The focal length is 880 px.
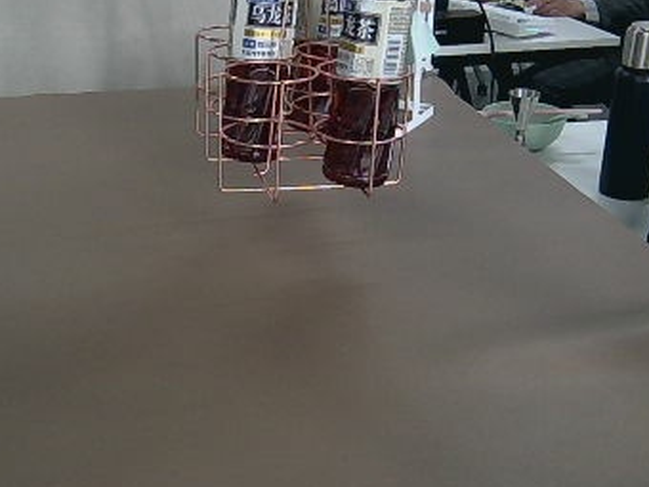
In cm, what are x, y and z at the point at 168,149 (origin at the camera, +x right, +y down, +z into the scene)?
(-20.7, -12.4, 115.9)

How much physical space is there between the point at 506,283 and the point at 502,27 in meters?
1.54

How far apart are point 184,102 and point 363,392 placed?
2.634 ft

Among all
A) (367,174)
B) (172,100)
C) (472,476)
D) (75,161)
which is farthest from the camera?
(172,100)

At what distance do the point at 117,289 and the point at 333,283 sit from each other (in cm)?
20.0

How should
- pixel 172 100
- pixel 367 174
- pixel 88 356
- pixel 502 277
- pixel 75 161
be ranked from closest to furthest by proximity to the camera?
pixel 88 356 → pixel 367 174 → pixel 502 277 → pixel 75 161 → pixel 172 100

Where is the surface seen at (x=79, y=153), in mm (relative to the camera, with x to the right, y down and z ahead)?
(-323, -118, 1142)

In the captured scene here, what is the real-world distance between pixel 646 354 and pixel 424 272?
0.21 metres

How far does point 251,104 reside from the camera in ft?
2.59

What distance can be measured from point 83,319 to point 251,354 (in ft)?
0.52

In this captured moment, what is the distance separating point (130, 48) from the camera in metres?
1.95

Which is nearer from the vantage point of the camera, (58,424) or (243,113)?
(58,424)

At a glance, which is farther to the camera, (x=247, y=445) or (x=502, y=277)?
(x=502, y=277)

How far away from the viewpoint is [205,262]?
33.91 inches

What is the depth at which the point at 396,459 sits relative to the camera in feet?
1.99

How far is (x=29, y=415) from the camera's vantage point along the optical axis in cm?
64.0

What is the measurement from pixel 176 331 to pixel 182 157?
42.8 cm

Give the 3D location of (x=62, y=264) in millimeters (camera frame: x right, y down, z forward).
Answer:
(-258, 21, 858)

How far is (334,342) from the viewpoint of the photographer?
2.413 ft

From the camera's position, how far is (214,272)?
0.84 m

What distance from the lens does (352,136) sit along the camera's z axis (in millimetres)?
757

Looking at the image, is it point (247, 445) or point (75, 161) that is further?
point (75, 161)

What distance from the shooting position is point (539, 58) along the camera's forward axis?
2.21 metres
